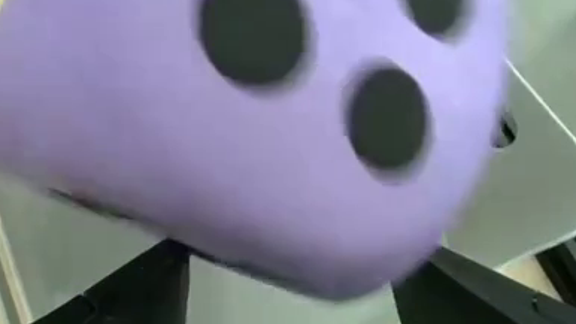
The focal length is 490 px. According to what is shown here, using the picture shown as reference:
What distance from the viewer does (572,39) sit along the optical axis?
201.9 cm

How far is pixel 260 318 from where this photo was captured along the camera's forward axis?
0.20 metres

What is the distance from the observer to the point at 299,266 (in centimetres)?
6.0

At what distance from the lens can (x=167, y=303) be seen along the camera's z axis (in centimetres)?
8.2

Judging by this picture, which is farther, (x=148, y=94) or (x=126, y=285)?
(x=126, y=285)

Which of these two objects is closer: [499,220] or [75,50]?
[75,50]

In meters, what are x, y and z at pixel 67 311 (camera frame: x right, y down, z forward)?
(-0.031, 0.021, 0.065)

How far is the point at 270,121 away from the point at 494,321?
0.142ft

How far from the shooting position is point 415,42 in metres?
0.06

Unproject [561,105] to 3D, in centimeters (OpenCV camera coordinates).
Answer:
(95.1, -19.8, 178.2)

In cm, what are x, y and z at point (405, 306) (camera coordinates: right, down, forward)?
(2.3, 2.9, 9.8)

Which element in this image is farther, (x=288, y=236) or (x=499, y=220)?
(x=499, y=220)

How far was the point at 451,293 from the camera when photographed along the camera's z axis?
0.08 metres

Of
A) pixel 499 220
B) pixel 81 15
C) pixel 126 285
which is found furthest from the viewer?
pixel 499 220

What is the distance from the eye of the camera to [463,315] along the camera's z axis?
0.08m

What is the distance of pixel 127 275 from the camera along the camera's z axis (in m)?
0.08

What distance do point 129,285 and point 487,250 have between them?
0.16m

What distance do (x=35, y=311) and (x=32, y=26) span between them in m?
0.17

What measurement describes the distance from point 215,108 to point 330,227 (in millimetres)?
20

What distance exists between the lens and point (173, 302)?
87mm

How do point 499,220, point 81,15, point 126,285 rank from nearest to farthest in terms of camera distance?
point 81,15, point 126,285, point 499,220

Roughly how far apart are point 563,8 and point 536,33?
272mm

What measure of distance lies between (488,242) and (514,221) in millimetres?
15
